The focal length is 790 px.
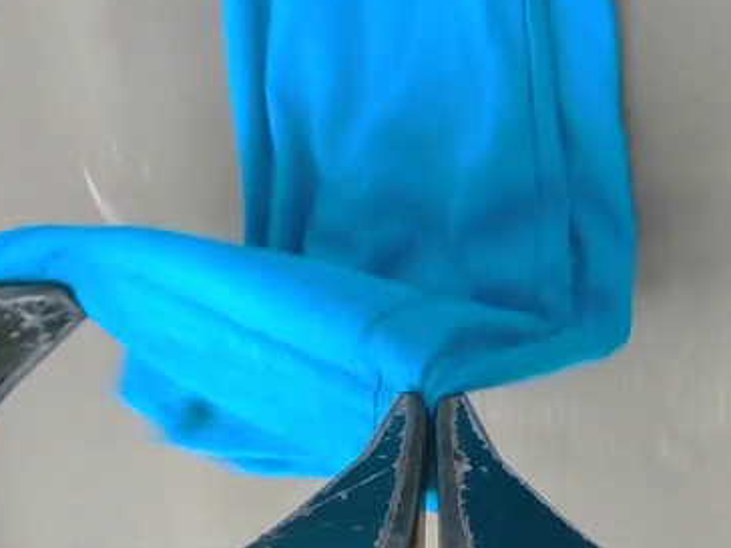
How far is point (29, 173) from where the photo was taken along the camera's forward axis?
1.318ft

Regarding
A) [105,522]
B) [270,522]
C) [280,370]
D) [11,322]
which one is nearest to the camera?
[280,370]

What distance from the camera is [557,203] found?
236 mm

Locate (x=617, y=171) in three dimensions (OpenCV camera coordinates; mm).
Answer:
(76, -31, 233)

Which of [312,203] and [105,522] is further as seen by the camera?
[105,522]

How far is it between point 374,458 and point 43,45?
33.8cm

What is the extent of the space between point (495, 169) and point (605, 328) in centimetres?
6.0

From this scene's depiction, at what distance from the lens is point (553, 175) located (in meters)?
0.236

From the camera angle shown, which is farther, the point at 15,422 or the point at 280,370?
the point at 15,422

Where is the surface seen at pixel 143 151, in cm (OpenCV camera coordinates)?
(-9.5, -5.3, 35.5)

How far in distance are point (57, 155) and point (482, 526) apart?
0.353 meters

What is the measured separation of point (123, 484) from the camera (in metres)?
0.399

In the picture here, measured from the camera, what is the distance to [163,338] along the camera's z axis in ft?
0.690

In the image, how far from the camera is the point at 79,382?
1.331ft

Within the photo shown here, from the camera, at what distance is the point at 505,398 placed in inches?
10.70

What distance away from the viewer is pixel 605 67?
0.231 m

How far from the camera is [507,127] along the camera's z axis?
23.9 cm

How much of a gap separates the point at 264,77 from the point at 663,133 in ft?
0.470

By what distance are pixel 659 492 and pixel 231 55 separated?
214 mm

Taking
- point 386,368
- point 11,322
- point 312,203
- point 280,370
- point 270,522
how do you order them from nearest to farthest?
point 386,368
point 280,370
point 11,322
point 312,203
point 270,522

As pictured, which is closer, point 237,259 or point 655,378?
point 237,259

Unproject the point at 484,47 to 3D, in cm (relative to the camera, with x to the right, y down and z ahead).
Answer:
(3.7, -6.9, 23.9)

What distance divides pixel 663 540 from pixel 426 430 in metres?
0.166
